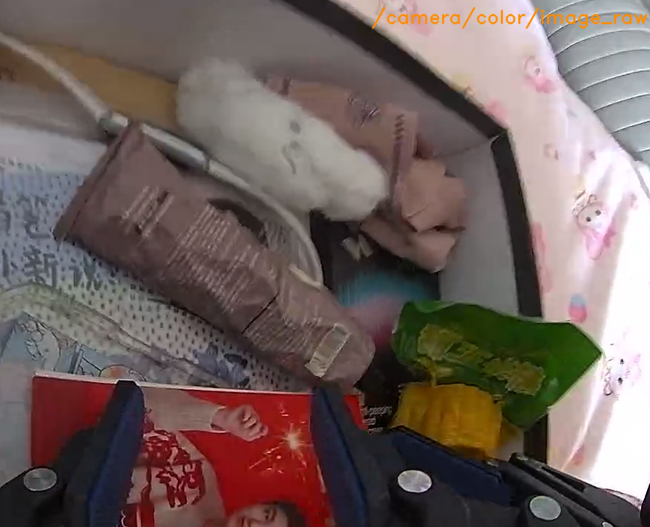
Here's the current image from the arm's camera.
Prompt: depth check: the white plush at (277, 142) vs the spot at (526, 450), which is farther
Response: I think the spot at (526, 450).

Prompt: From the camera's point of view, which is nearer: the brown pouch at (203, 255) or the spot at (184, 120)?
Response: Pretty sure it's the brown pouch at (203, 255).

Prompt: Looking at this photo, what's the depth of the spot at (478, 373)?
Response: Close to 23.5 cm.

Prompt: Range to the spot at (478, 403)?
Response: It's about 22.2 cm away.

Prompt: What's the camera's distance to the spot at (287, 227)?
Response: It's roughly 20.9 cm from the lens.

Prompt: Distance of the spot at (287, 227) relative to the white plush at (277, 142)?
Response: The distance is about 4.1 cm.

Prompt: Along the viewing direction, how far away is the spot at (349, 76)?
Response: Depth: 22.1 cm.

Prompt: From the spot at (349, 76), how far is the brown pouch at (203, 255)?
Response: ~12.3 cm

